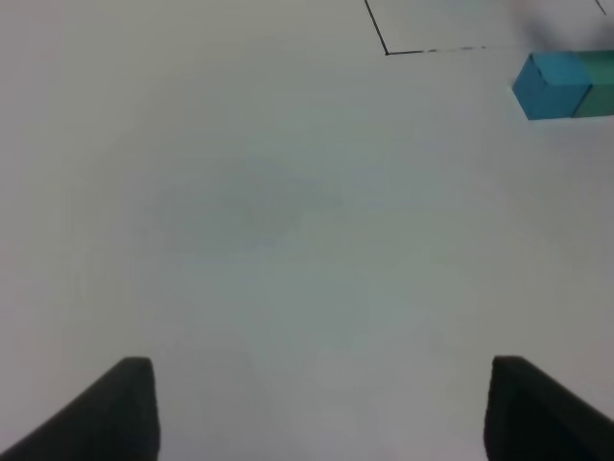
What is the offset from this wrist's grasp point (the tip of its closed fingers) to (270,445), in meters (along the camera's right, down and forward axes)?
(-0.026, 0.081, 0.184)

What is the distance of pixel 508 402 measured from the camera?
101 millimetres

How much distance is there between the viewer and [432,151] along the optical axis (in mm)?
452

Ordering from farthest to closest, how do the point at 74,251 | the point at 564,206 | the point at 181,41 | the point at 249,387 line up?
1. the point at 181,41
2. the point at 564,206
3. the point at 74,251
4. the point at 249,387

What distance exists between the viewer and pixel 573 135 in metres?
0.472

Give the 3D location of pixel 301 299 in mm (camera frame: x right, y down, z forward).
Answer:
(-7, 40, 364)

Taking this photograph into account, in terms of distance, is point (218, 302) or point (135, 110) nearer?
point (218, 302)

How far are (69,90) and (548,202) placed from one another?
14.72 inches

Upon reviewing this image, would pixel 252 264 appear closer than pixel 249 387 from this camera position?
No

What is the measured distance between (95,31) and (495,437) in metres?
0.506

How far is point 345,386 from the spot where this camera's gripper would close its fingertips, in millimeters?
215

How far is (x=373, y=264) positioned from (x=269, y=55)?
0.744ft

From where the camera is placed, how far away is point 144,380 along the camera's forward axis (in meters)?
0.104

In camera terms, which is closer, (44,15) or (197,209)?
(197,209)

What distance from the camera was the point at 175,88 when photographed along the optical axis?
0.471 meters

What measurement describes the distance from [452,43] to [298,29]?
0.141 meters

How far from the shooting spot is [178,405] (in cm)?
10.2

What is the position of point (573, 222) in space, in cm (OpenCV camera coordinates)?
(18.6, -0.9, 41.8)

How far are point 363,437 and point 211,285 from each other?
0.129 metres

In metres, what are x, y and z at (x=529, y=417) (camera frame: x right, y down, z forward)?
(0.035, 0.030, 0.095)

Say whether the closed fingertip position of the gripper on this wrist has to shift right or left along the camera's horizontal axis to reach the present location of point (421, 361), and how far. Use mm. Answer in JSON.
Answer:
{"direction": "right", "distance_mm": 61}

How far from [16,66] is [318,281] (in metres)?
0.307

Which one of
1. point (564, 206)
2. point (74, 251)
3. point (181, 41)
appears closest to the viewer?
point (74, 251)

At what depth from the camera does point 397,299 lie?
1.211 ft

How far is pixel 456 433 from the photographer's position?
0.114m

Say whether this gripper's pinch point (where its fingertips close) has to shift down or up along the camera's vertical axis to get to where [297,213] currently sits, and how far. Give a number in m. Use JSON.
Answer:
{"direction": "up", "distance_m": 0.045}

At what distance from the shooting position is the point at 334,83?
49.1cm
